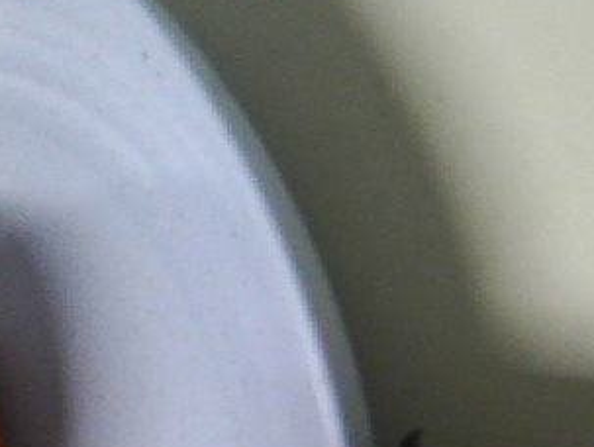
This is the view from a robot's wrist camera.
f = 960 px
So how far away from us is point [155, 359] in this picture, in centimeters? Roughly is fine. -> 15
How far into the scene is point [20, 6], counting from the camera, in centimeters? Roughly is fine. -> 16
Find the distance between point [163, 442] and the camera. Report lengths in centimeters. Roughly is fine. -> 15
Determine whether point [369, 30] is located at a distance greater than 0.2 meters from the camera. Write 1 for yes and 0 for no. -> 0
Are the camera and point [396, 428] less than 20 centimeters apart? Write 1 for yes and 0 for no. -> 1
